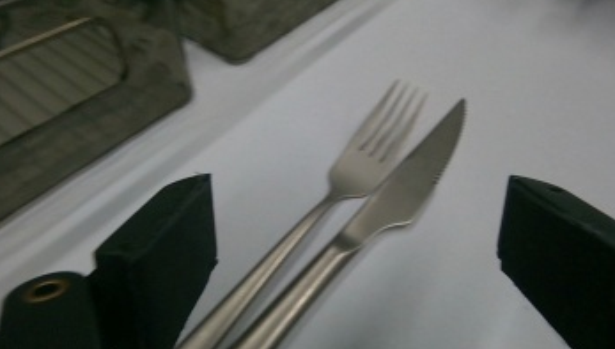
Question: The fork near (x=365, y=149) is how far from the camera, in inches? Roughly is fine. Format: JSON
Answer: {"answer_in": 8}

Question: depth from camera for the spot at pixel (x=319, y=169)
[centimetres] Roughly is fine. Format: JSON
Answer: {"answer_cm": 19}

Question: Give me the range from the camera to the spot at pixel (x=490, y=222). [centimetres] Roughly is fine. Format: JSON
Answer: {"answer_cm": 17}

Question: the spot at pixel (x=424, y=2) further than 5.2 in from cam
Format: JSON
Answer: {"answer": true}

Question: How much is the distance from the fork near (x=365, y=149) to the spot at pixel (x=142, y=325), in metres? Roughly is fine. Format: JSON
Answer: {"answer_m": 0.14}

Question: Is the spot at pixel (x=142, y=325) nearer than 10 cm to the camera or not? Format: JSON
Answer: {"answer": true}

